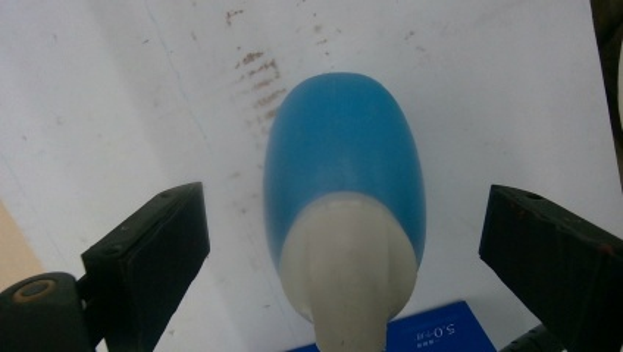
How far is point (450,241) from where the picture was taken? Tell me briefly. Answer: 286 millimetres, roughly.
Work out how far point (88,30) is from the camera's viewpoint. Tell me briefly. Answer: That's 274 millimetres.
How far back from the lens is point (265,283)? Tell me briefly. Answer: 304 millimetres, roughly.
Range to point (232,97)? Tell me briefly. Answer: I'd say 276 millimetres.
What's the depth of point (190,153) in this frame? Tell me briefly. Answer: The depth is 286 millimetres.
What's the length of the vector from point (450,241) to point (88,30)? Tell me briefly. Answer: 368 millimetres
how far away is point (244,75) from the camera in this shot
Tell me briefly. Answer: Roughly 272 millimetres.
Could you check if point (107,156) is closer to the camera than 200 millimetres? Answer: nope
